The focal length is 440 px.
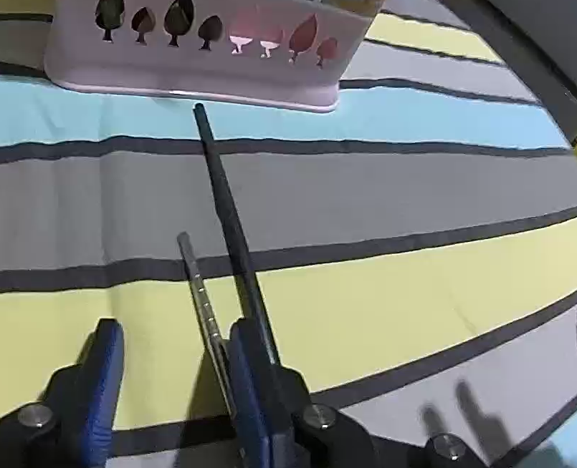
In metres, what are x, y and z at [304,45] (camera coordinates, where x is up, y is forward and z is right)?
(0.083, 0.185, 0.010)

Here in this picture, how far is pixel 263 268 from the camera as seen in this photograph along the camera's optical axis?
0.495ft

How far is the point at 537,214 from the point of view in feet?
0.816

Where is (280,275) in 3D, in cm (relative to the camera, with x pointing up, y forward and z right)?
(-1.4, 15.2, -0.3)

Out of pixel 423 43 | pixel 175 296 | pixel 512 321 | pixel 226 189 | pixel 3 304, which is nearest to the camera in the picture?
pixel 3 304

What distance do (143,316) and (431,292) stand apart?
11.6cm

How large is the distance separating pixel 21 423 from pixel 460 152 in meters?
0.248

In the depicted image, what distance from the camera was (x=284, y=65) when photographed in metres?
0.192

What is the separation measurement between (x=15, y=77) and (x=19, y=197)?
65mm

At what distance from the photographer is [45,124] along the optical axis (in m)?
0.144

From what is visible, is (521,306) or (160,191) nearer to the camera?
(160,191)

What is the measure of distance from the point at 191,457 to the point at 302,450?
51mm

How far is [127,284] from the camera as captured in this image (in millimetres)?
127

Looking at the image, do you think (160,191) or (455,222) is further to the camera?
(455,222)

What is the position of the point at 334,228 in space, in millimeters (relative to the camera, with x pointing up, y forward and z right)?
(2, 174, 18)

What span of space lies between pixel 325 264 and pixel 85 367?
3.82 inches

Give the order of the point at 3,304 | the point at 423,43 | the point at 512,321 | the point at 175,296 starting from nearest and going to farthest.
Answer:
the point at 3,304, the point at 175,296, the point at 512,321, the point at 423,43

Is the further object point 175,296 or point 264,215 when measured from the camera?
point 264,215

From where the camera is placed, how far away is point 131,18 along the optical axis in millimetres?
149

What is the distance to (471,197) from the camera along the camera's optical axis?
226 millimetres

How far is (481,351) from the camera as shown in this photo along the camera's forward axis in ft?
0.569

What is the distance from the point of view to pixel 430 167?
0.223 meters

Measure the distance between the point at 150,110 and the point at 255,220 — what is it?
0.208 ft
